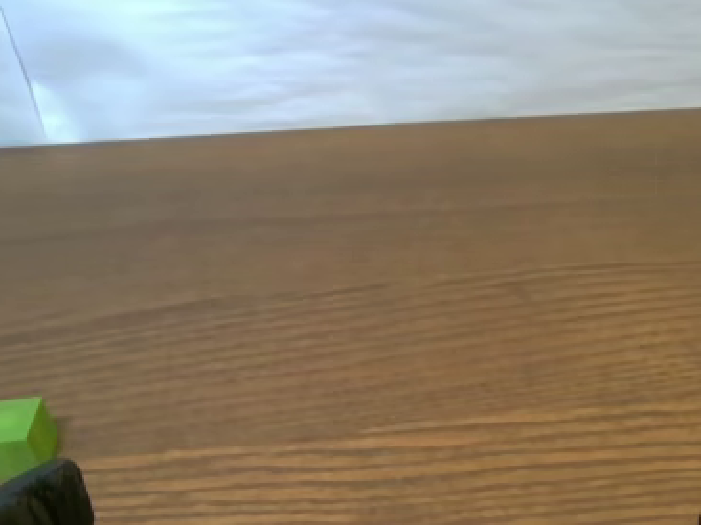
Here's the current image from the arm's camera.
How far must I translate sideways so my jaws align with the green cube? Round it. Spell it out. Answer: seven inches to the left
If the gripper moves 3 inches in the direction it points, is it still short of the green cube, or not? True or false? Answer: true
